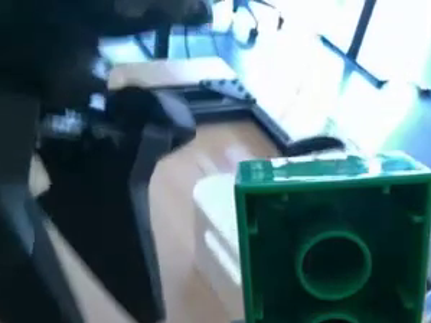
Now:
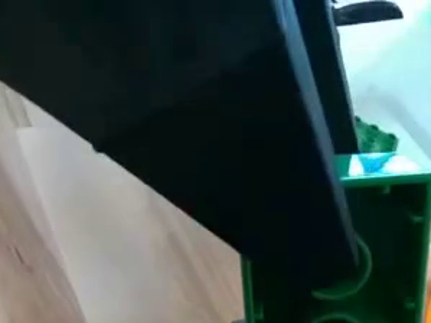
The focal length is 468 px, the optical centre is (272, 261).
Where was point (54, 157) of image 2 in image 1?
hidden
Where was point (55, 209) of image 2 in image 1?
hidden
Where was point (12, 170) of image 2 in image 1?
hidden
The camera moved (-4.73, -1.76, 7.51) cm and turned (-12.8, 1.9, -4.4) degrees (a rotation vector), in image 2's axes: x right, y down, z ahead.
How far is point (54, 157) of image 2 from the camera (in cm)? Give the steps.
Match in image 1: hidden, so can't triangulate
Depth: about 30.9 cm
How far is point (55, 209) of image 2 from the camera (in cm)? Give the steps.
Match in image 1: hidden, so can't triangulate
Depth: about 29.0 cm
